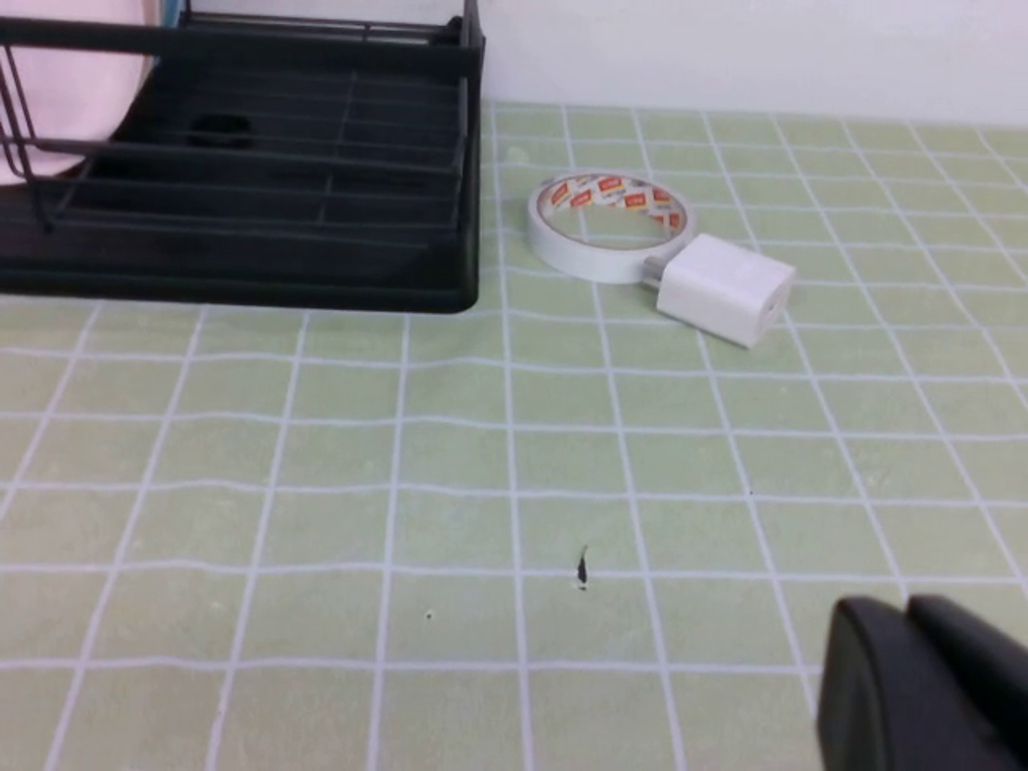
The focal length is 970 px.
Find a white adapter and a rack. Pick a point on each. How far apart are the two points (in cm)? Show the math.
White adapter: at (718, 288), depth ≈ 46.1 cm
Rack: at (190, 209), depth ≈ 47.6 cm
Offset in the image plane ≈ 25.7 cm
Depth offset = 47.6 - 46.1 = 1.5 cm
Distance = √(offset in the image plane² + depth offset²) = √(25.7² + 1.5²) = 25.7 cm
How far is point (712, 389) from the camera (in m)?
0.44
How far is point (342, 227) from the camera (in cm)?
47.2
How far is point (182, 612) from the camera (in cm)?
33.3
